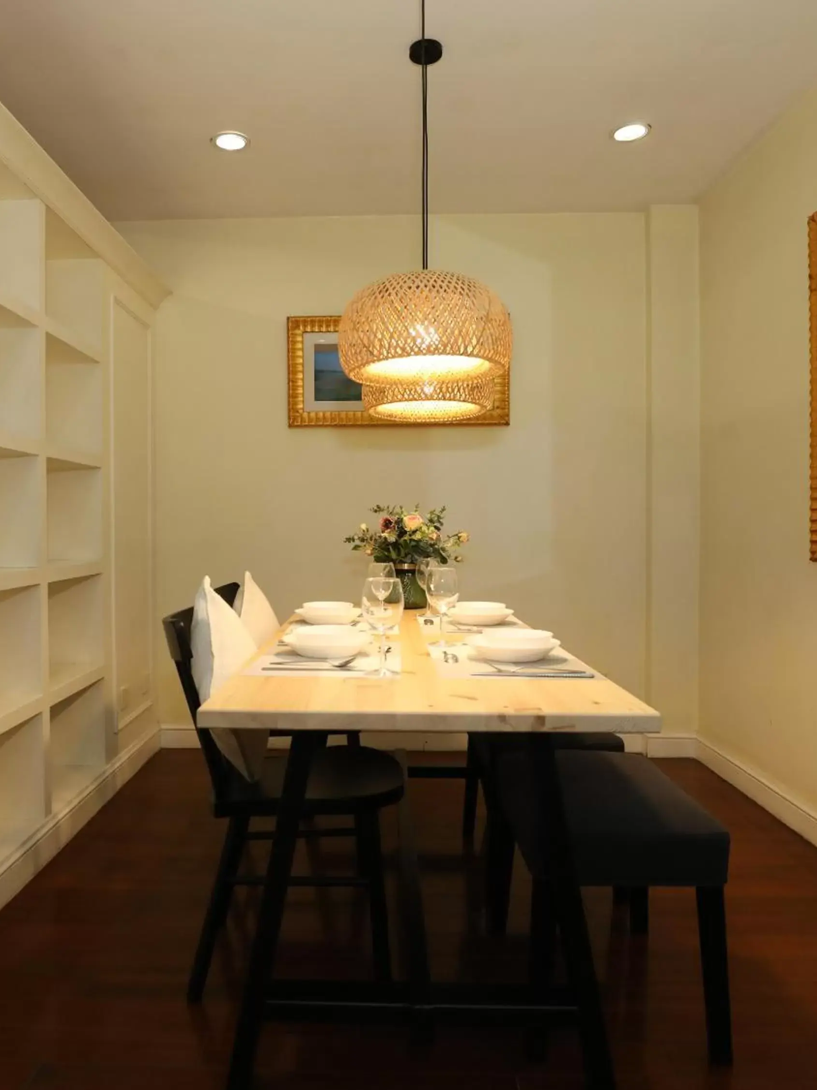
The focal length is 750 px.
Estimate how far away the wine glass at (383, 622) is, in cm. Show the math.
Edges: (383, 574), (383, 676)
True span ≈ 28.2 cm
Apparent span = 676 - 574 = 102 px
Distance from the camera = focal length × true span / apparent span = 750 × 28.2 / 102 = 207.4 cm
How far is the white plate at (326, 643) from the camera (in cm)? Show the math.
Edges: (282, 640), (371, 640)
True span ≈ 20.7 cm
Apparent span = 371 - 282 = 89 px
Distance from the camera = focal length × true span / apparent span = 750 × 20.7 / 89 = 174.4 cm
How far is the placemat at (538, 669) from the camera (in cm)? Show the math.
Edges: (431, 660), (587, 665)
True span ≈ 35.2 cm
Apparent span = √((587 - 431)² + (665 - 660)²) = 156 px
Distance from the camera = focal length × true span / apparent span = 750 × 35.2 / 156 = 169.2 cm
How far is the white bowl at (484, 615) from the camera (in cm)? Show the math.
Edges: (447, 614), (512, 614)
True span ≈ 19.9 cm
Apparent span = 512 - 447 = 65 px
Distance from the camera = focal length × true span / apparent span = 750 × 19.9 / 65 = 229.6 cm
